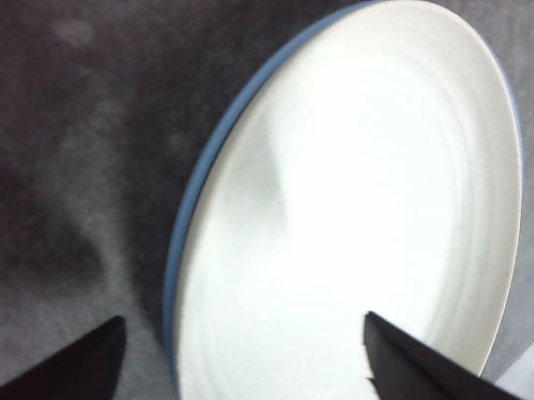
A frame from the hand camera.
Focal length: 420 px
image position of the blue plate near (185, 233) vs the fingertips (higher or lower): higher
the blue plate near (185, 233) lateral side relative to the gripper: left
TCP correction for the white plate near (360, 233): right 4.9cm, up 0.2cm
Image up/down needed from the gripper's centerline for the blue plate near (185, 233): up
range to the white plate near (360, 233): 18.6cm
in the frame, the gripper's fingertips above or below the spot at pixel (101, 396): above
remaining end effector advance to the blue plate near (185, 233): 2.1cm
